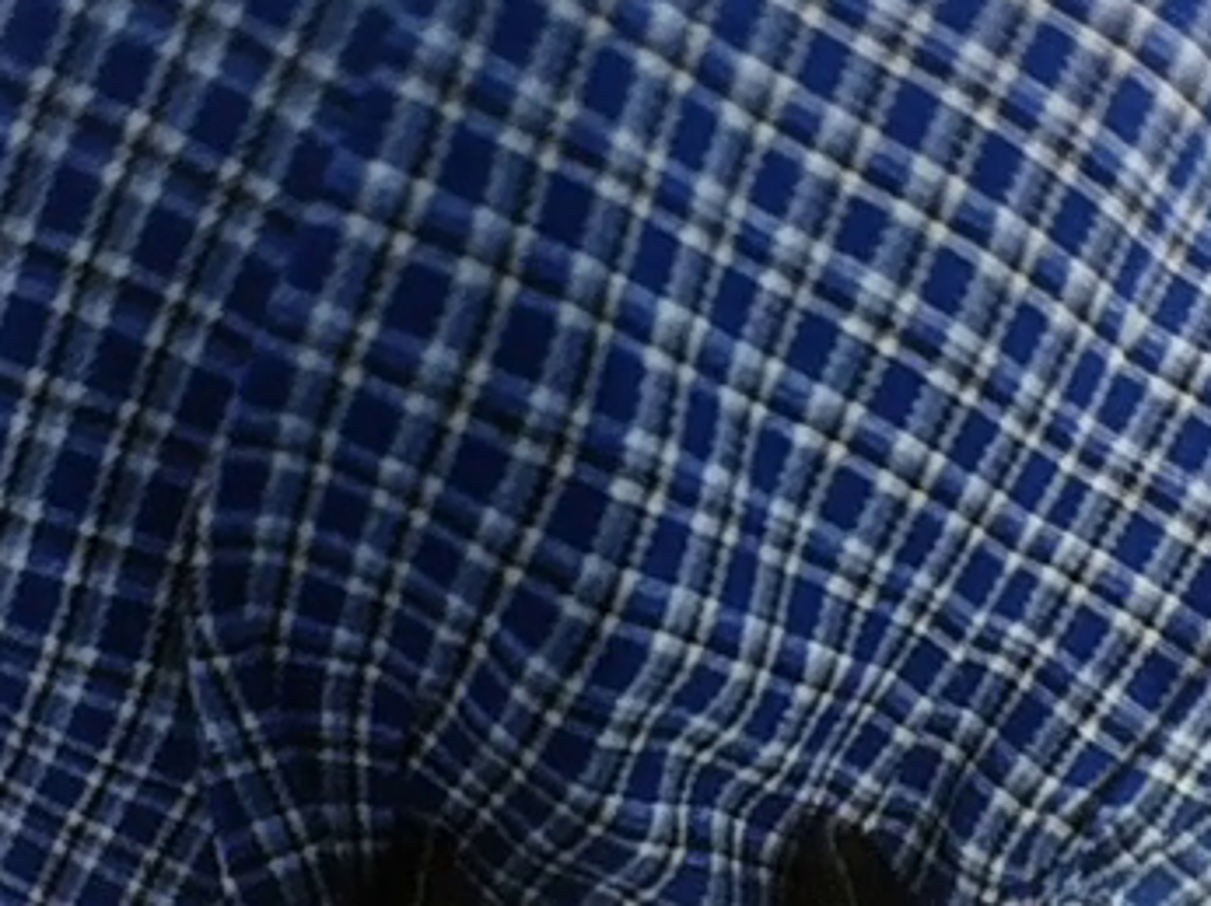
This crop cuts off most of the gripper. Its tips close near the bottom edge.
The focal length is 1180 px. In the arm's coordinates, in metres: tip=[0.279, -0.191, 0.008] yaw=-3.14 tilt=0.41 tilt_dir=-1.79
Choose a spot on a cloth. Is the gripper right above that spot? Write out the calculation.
Cloth: pixel (698, 134)
Spot straight below the gripper: (635, 892)
Error right in the picture ≈ 0.005 m
Error up in the picture ≈ 0.064 m
Picture right, in the arm's axes = (cos(yaw), sin(yaw)) = (cos(-3.14), sin(-3.14)) = (-1.000, -0.002)
Picture up, in the arm's axes = (-sin(yaw), cos(yaw)) = (0.002, -1.000)
Move = error right × picture right + error up × picture up = 0.005 × (-1.000, -0.002) + 0.064 × (0.002, -1.000) = (-0.005, -0.064) m
Goal = tip + move = (0.279, -0.191) + (-0.005, -0.064) = (0.274, -0.255) m
Length of the move = √((-0.005)² + (-0.064)²) = 0.064 m
Lined up (within 0.02 m)? 0.064 ≥ 0.02, so no
